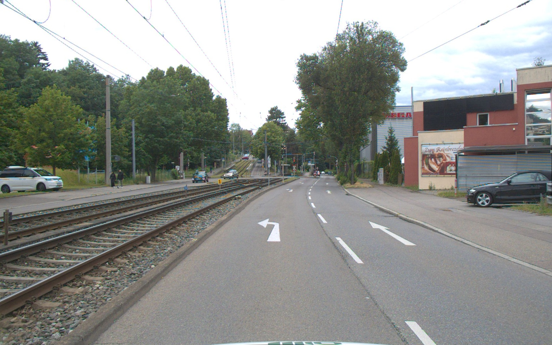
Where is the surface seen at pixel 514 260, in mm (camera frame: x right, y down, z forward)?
(4236, 1564, 8419)

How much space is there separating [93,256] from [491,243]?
8298mm

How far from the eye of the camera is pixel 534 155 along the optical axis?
24.5 meters

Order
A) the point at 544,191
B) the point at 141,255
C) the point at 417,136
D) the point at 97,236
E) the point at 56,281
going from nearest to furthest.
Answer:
1. the point at 56,281
2. the point at 141,255
3. the point at 97,236
4. the point at 544,191
5. the point at 417,136

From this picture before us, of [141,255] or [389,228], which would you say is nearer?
[141,255]

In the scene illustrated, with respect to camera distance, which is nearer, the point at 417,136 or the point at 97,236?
the point at 97,236

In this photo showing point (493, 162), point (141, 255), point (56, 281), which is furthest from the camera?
point (493, 162)

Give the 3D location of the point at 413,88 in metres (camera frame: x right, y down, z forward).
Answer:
(11.46, -6.63, 40.07)

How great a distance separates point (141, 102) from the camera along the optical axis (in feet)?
219

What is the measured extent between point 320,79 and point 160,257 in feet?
138

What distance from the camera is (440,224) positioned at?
44.7 feet

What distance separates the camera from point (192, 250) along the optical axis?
8527 millimetres

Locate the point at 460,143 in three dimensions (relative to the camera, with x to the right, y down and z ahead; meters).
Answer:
(11.92, -1.65, 30.82)

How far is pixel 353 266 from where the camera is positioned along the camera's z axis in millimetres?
7427

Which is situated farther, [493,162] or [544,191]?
[493,162]

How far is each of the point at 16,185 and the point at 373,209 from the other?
30.0 meters

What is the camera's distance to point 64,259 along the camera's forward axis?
8.21 meters

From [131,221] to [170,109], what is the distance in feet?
176

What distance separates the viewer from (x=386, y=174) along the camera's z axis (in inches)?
1899

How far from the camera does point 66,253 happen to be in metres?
8.55

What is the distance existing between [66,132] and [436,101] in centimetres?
3091

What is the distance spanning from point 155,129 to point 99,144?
45.2ft

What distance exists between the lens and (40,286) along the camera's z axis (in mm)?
5615
